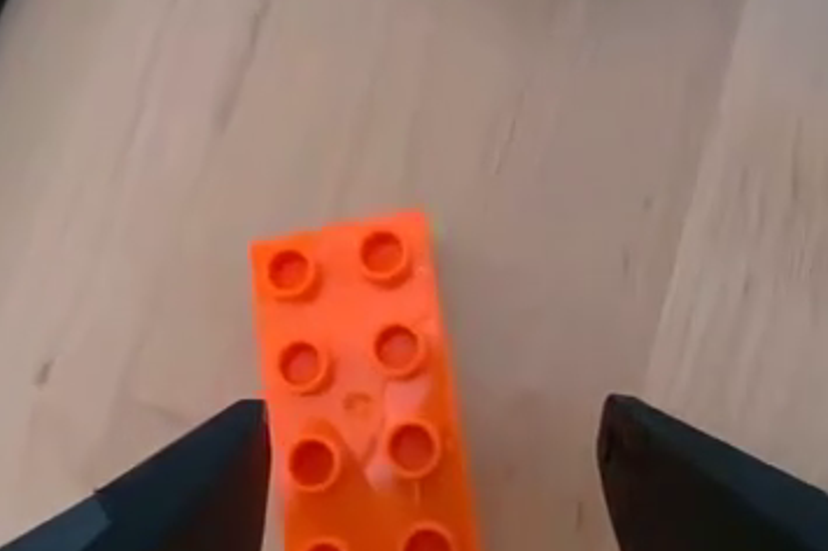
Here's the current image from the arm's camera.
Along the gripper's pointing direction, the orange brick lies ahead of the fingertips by 1 cm.
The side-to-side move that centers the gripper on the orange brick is 1 cm left.
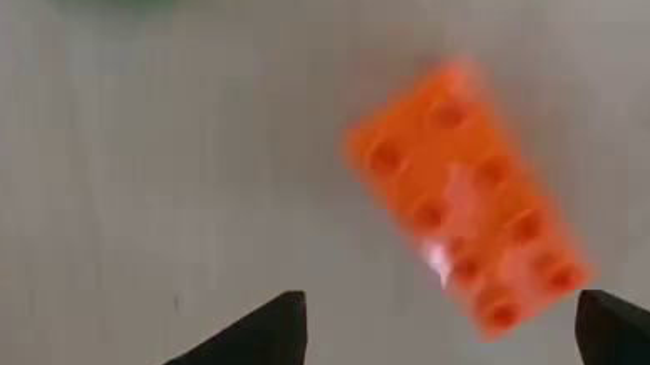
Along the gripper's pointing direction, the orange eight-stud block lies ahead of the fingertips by 2 cm.
